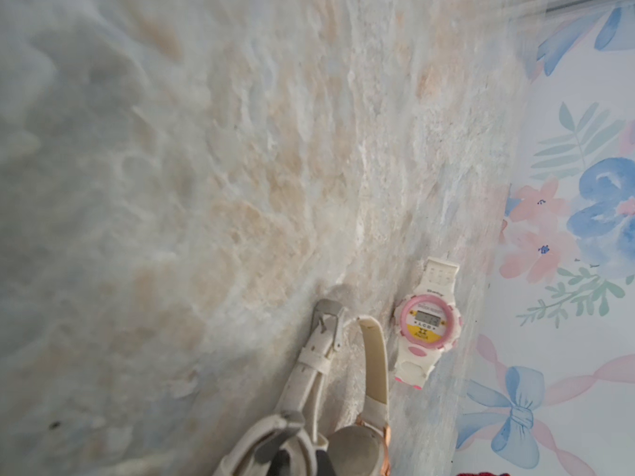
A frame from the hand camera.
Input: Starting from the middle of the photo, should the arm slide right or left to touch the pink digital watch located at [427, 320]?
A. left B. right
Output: B
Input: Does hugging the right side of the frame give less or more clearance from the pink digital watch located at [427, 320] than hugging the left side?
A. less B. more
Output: A
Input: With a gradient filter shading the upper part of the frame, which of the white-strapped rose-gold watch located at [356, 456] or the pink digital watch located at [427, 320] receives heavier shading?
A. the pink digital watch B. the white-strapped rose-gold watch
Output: A
